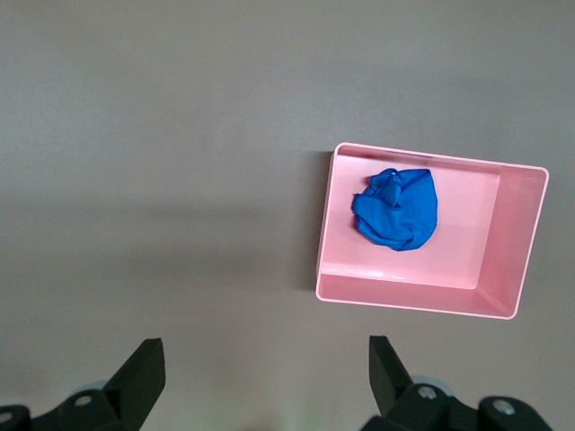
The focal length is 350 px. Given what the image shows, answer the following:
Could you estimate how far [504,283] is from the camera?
57.8 centimetres

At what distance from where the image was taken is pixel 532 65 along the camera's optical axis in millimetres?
581

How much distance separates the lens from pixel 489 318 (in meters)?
0.66

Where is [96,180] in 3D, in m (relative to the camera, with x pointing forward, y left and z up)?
(0.602, 0.336, 0.063)

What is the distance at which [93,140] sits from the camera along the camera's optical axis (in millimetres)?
590

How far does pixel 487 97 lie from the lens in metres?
0.59

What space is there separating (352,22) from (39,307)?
2.460 feet

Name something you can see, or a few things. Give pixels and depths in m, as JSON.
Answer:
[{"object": "pink bin", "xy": [508, 230], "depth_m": 0.579}]

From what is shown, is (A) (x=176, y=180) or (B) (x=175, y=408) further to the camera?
(B) (x=175, y=408)

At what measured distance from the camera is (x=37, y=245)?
61.9 centimetres

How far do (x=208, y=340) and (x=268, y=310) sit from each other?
128 mm

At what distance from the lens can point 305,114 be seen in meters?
0.59

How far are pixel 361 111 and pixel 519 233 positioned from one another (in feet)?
1.07

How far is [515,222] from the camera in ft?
1.86

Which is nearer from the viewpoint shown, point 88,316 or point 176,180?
point 176,180

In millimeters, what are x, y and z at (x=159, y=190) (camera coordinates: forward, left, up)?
(606, 227, 46)

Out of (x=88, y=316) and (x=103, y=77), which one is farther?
(x=88, y=316)

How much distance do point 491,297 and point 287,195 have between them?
0.40 m
